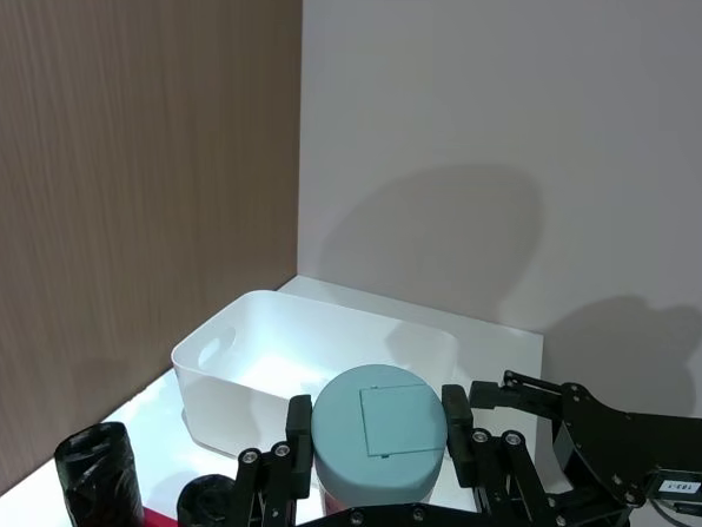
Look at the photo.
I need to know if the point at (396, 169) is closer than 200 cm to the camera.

Yes

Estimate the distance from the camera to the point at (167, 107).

56.3 cm

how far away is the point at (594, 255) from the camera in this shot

73.2 cm

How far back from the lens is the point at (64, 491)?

31.1 cm

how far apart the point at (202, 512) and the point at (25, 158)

35.1 cm

